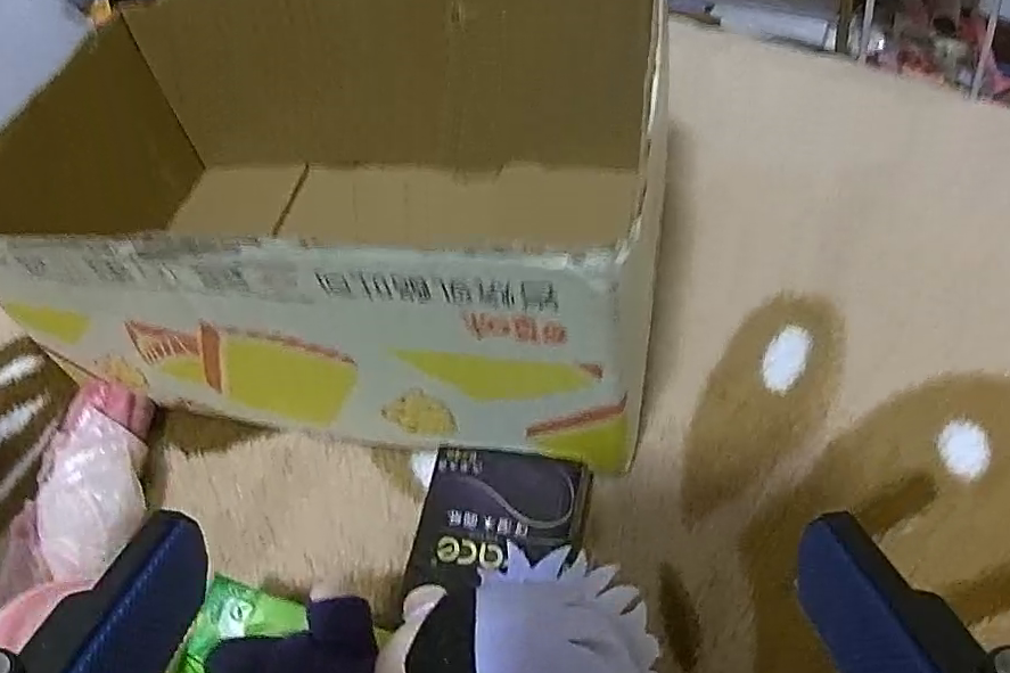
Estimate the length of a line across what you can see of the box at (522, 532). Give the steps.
Physical span ≈ 4.9 cm
Edges: (421, 515), (581, 543)
Span in the image = sqrt((581 - 421)^2 + (543 - 515)^2) = 162 px
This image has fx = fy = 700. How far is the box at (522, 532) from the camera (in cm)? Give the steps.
Distance from the camera = focal length * physical span / span in the image = 700 * 4.9 / 162 = 21.2 cm
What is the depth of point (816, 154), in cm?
30.4
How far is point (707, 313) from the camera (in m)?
0.258
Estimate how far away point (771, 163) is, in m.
0.304
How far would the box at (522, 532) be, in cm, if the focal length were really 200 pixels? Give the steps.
Distance from the camera = focal length * physical span / span in the image = 200 * 4.9 / 162 = 6.0 cm
